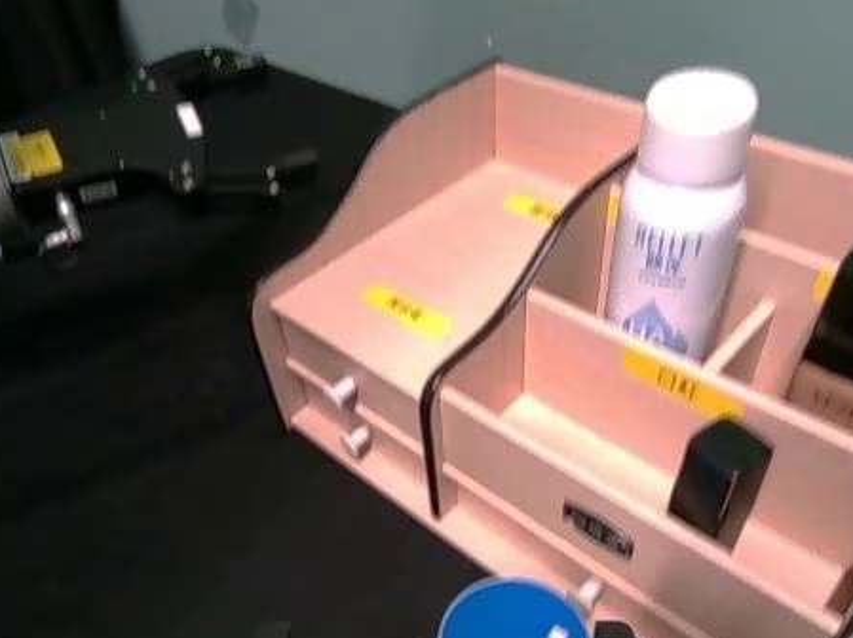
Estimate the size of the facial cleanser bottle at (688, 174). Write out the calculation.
Real span: about 9.8 cm
Opposite edges: (652, 341), (712, 69)
Apparent span = sqrt((712 - 652)^2 + (341 - 69)^2) = 279 px
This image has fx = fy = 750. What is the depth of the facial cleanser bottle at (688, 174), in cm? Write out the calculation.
Depth = focal length * real span / apparent span = 750 * 9.8 / 279 = 26.3 cm
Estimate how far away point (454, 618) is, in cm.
27.2
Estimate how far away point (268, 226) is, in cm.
56.5
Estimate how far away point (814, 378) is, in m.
0.271
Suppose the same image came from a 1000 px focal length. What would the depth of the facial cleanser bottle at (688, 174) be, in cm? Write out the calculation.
Depth = focal length * real span / apparent span = 1000 * 9.8 / 279 = 35.1 cm
